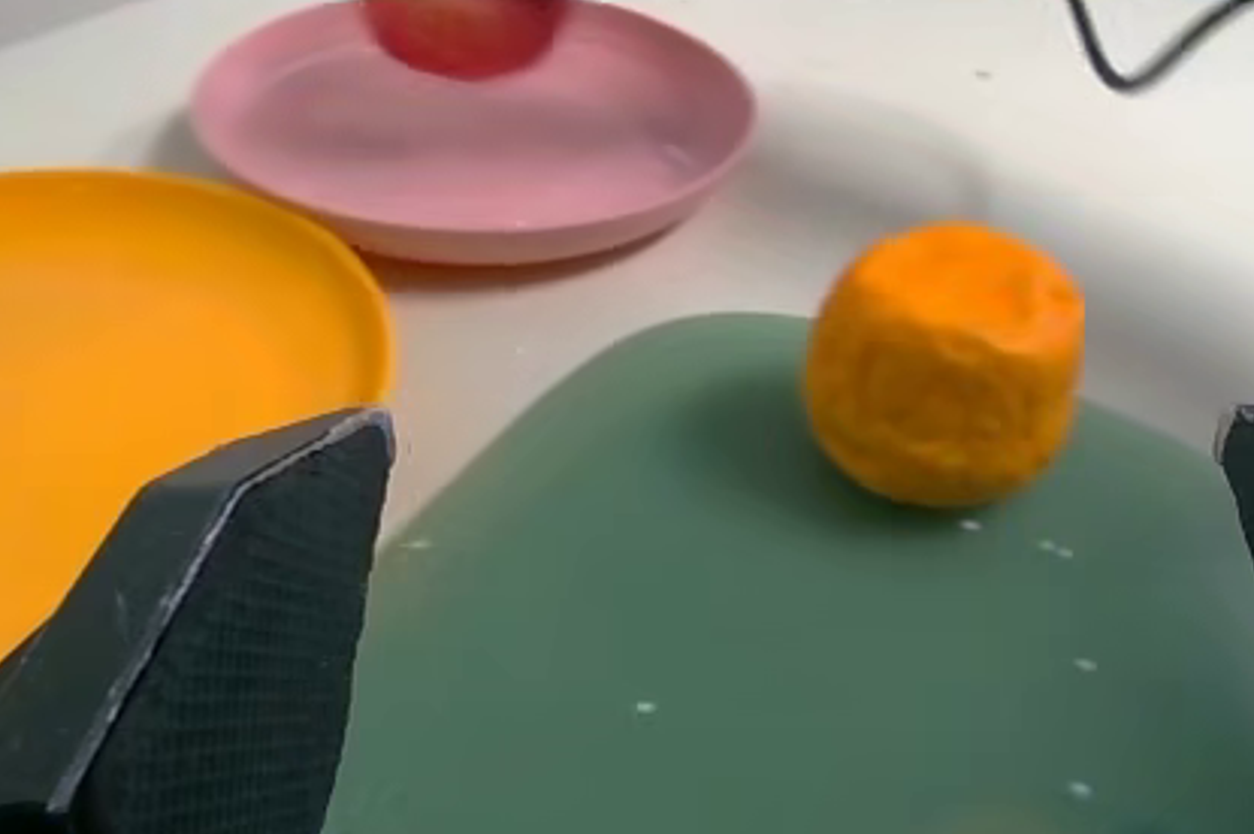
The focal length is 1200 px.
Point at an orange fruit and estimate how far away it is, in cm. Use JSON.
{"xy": [947, 364], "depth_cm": 25.8}
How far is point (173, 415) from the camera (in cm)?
29.6
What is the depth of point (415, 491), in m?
0.285
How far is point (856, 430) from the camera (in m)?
0.272
